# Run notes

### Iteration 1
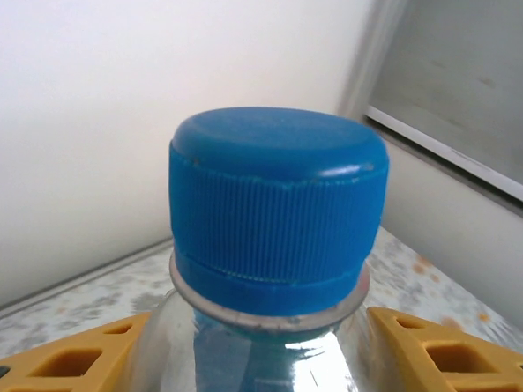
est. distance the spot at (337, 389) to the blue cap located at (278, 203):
3.9 cm.
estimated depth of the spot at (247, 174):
6.0 cm.
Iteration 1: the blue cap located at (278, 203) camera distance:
6.0 cm.

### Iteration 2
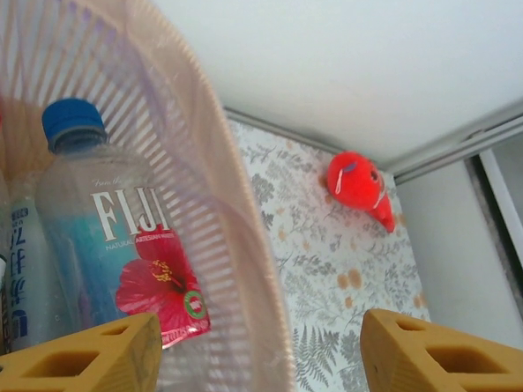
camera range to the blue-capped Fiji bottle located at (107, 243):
14.8 cm.
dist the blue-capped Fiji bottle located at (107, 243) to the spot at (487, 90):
82.0 cm.
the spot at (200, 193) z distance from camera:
17.9 cm.
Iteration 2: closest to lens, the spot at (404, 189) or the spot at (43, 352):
The spot at (43, 352).
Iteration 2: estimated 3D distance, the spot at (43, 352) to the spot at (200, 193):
11.6 cm.
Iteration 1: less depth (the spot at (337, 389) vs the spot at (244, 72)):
The spot at (337, 389).
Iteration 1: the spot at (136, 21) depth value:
46.1 cm.
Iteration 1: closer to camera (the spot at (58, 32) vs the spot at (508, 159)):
The spot at (58, 32).
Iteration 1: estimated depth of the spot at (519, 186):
71.3 cm.
